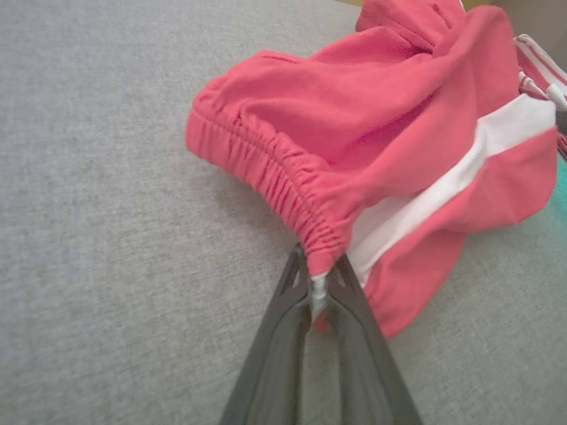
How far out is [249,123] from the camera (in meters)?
0.105

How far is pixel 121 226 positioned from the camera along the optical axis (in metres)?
0.112

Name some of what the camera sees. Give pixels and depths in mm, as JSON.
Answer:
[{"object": "puckered elastic waistband", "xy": [275, 177], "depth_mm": 103}]

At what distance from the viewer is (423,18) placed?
178mm

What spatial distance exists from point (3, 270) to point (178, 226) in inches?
2.10

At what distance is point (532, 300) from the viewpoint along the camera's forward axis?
0.151 m

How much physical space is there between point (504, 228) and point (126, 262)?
21.2cm

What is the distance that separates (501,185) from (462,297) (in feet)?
0.204

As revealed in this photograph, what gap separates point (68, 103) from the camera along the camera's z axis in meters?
0.137

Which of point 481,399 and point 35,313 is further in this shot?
point 481,399

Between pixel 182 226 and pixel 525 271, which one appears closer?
pixel 182 226

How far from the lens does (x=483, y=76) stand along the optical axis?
0.477 ft

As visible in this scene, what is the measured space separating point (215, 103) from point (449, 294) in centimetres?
13.7

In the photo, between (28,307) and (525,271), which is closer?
(28,307)

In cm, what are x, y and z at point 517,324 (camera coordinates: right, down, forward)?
(12.8, 6.2, 13.9)

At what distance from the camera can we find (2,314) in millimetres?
90

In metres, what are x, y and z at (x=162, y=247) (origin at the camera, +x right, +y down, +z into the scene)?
(-0.044, 0.013, 0.112)

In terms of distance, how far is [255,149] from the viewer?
0.106 meters
